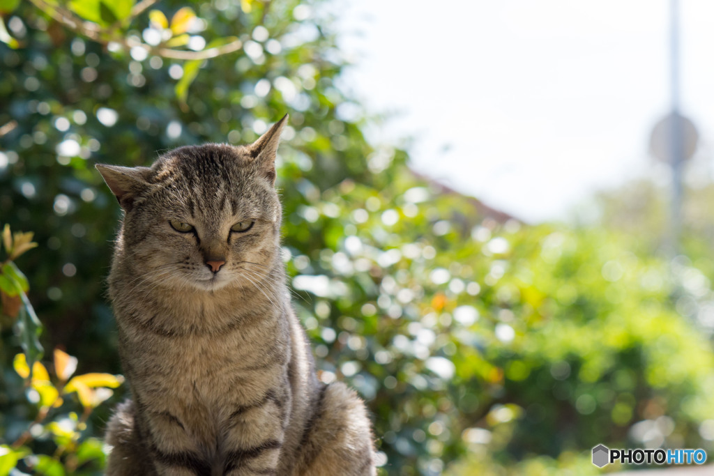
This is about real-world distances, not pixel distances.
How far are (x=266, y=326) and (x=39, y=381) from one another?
2.83 feet

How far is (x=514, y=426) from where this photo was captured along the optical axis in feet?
18.0

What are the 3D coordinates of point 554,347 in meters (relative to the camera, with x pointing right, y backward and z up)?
(1.67, -5.24, -0.92)

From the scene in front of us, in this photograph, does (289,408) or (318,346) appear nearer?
(289,408)

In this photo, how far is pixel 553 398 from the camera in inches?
215

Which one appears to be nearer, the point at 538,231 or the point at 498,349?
the point at 538,231

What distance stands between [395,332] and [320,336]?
39 centimetres

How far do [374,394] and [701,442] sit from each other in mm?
4282

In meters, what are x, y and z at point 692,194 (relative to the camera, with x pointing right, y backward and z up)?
(10.18, -18.88, 1.33)

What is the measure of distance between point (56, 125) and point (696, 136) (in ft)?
33.1

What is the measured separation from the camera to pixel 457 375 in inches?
117

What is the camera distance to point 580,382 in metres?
5.25

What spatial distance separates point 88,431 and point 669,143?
31.4ft

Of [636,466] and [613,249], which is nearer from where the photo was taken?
[636,466]

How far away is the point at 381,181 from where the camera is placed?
3.37 meters

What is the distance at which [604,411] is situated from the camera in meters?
5.34

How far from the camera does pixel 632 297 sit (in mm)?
6258

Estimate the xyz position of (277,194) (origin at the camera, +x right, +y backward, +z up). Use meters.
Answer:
(-0.25, -1.99, 0.14)

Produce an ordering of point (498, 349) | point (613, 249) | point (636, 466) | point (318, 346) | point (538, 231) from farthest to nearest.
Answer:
point (613, 249) > point (636, 466) > point (498, 349) > point (538, 231) > point (318, 346)

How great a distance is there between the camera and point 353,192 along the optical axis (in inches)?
114

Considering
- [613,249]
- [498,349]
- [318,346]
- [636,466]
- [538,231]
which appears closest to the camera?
[318,346]

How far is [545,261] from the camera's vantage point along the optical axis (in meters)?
6.03

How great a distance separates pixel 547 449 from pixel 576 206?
27.5 ft
